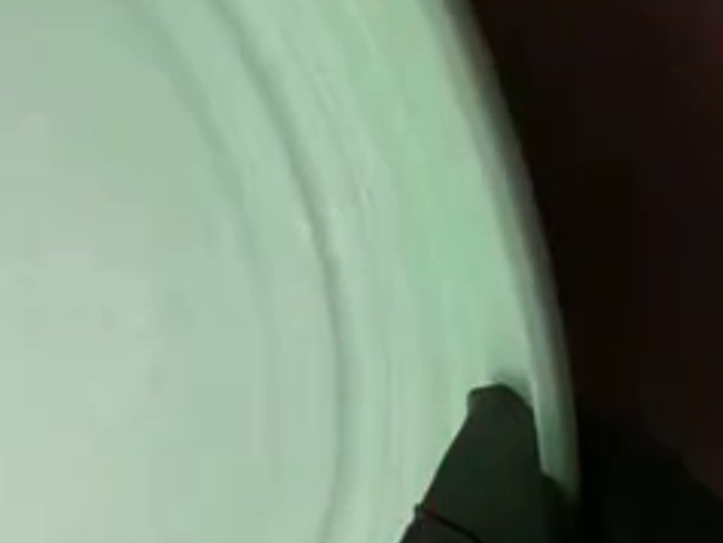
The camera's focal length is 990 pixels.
Operator: What is the depth value of the spot at pixel (681,526) in cm? A rough figure will do.
Robot: 8 cm
Operator: So how far away from us is the spot at pixel (584,86) in this picture in cm? A rough figure will do.
Robot: 14 cm
Operator: i need the depth for the spot at pixel (7,1)
Report lengths in cm. A rough figure will do.
Robot: 15 cm
Operator: in the picture how much farther away the spot at pixel (172,129) is than the spot at pixel (629,483)
Report lengths in cm. A rough figure will do.
Robot: 6 cm
